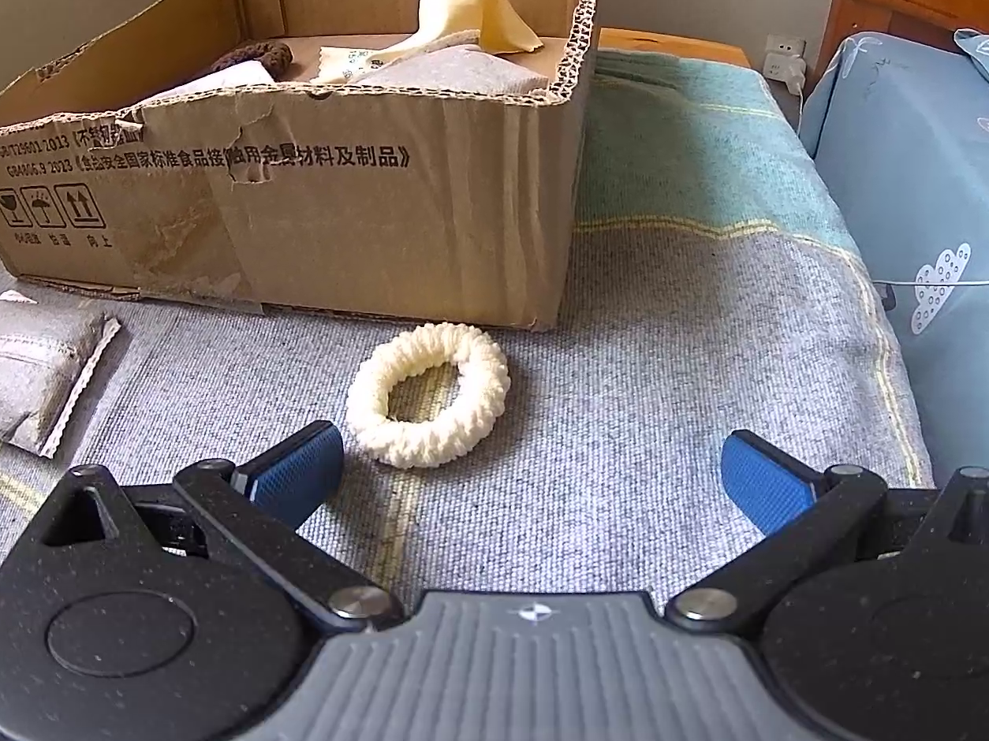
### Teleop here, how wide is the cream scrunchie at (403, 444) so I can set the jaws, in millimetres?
The cream scrunchie at (403, 444): about 46 mm.

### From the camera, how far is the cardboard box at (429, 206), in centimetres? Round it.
Estimated at 15 cm.

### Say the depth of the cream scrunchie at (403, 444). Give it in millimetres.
Approximately 143 mm.

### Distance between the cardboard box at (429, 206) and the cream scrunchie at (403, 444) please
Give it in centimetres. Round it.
6 cm or so.

